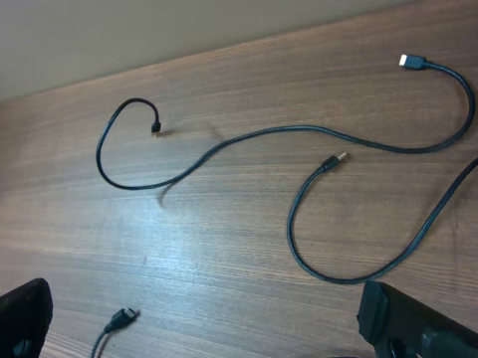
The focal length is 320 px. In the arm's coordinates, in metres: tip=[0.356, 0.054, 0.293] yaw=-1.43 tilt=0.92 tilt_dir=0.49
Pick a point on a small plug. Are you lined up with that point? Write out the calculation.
Small plug: at (412, 63)
Going straight down, the gripper lands at: (326, 313)
Error right in the picture ≈ 0.142 m
Error up in the picture ≈ 0.290 m
Picture right, in the arm's axes = (cos(yaw), sin(yaw)) = (cos(-1.43), sin(-1.43)) = (0.140, -0.990)
Picture up, in the arm's axes = (-sin(yaw), cos(yaw)) = (0.990, 0.140)
Move = error right × picture right + error up × picture up = 0.142 × (0.140, -0.990) + 0.290 × (0.990, 0.140) = (0.307, -0.100) m
Target = tip + move = (0.356, 0.054) + (0.307, -0.100) = (0.663, -0.046) m
Length of the move = √(0.307² + (-0.100)²) = 0.323 m
Lined up (within 0.02 m)? 0.323 ≥ 0.02, so no
